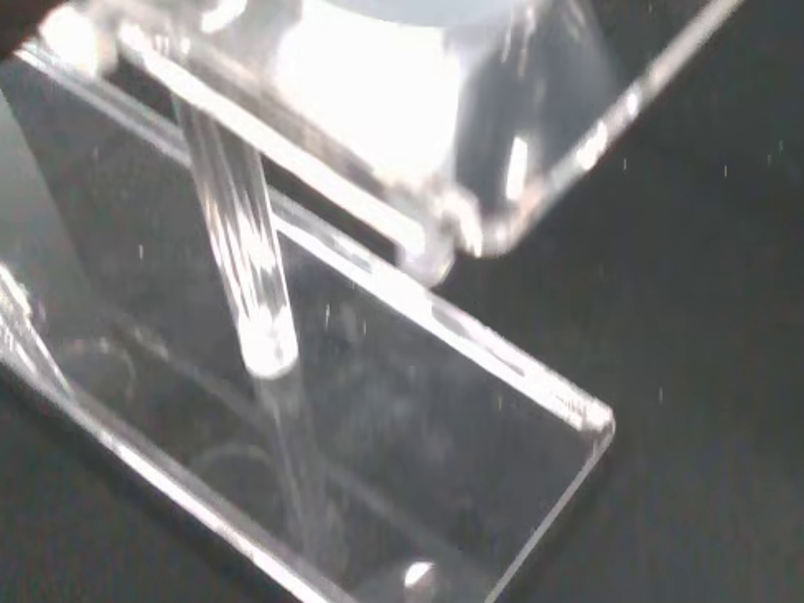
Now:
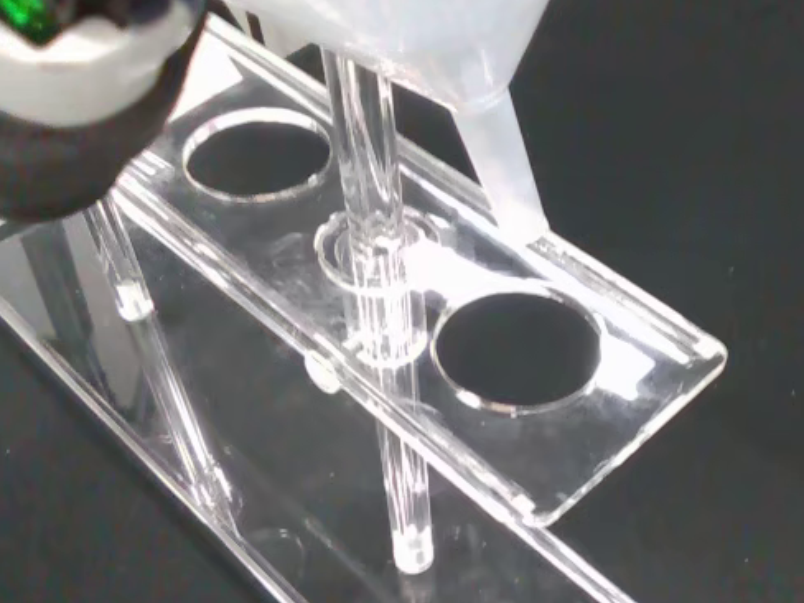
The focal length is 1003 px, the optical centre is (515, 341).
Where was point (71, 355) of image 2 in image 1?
out of view
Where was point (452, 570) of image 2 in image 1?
[325, 367]
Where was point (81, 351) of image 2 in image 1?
out of view
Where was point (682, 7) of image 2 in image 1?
out of view
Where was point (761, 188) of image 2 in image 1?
out of view
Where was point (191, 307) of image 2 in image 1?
out of view
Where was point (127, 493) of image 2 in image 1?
out of view
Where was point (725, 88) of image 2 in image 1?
out of view
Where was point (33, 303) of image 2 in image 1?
out of view
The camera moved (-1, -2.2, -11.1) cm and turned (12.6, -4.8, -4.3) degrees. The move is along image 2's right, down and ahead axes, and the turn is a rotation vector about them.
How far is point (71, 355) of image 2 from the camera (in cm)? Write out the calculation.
Match in image 1: out of view, so can't triangulate
Depth ≈ 49.8 cm
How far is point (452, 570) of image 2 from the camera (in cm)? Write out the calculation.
Match in image 1: (325, 367)
Lens distortion: small
Corrected for the turn = (325, 367) rotated by (-12.6, 4.8, 4.3) degrees = (397, 579)
Parallax in x = 397 - 452 = -55 px
Pixels from centre = 397 - 515 = -118 px
Depth = (focal length × move right - pixels from centre × move ahead) / parallax = (1003 × (-1) - (-118) × (-11.1)) / (-55) = (-1003 - 1309.8) / (-55) = -2312.8 / (-55) = 42.1 cm
